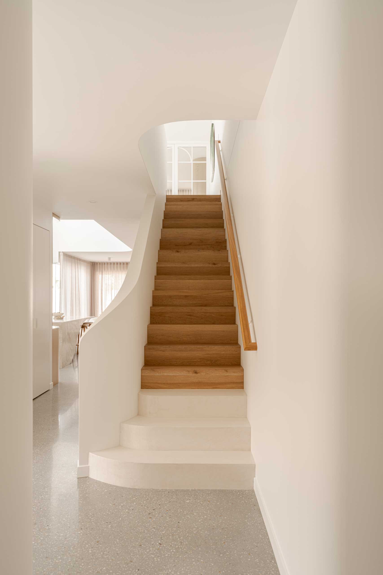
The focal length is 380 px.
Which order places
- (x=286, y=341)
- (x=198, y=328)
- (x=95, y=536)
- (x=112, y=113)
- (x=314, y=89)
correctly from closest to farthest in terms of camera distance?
(x=314, y=89), (x=286, y=341), (x=95, y=536), (x=112, y=113), (x=198, y=328)

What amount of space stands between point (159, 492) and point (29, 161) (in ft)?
7.42

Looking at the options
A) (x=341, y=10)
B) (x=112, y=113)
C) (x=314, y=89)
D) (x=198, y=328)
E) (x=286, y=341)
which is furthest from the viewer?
(x=198, y=328)

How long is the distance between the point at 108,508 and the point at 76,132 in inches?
101

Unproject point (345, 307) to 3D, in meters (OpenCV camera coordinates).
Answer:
(0.44, 0.06, 1.10)

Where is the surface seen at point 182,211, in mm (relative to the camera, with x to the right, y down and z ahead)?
(-129, -1158, 5809)

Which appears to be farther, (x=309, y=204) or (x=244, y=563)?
(x=244, y=563)

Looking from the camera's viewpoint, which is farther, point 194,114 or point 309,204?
point 194,114

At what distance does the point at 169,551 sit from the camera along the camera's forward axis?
197 cm

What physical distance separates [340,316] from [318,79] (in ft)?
2.65

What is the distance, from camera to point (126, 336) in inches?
124

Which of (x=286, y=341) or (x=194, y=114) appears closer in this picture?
(x=286, y=341)

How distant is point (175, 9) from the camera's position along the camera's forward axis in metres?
1.58

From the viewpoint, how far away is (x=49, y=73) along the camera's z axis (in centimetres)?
207

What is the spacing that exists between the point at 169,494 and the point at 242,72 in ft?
8.55

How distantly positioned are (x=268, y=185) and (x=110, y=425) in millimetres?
2054

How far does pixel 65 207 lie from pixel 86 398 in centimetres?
314

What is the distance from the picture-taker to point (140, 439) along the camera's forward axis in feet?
9.41

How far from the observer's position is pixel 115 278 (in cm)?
1380

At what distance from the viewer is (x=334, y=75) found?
1.17 metres

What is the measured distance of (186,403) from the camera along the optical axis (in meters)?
3.10

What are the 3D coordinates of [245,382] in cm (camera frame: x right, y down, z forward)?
(46, 81, 327)

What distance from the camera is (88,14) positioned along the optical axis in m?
1.61
